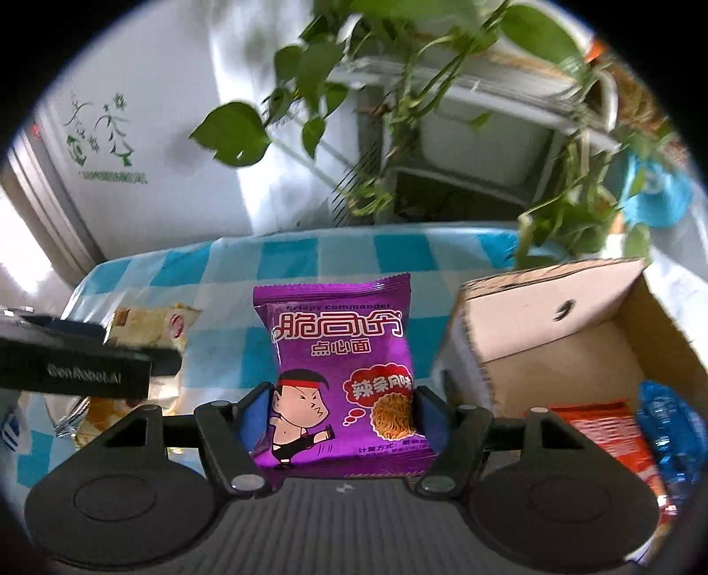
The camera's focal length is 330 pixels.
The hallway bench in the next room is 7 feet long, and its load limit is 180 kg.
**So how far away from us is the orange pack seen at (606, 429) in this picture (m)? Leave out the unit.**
0.134

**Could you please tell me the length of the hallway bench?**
7 feet

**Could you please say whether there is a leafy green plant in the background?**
Yes, there is

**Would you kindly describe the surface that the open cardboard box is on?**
It is on a surface covered with a blue and white checked cloth.

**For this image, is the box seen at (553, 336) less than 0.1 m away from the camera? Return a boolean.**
False

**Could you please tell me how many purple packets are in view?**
One purple packet

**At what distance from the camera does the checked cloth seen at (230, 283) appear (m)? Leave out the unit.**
0.288

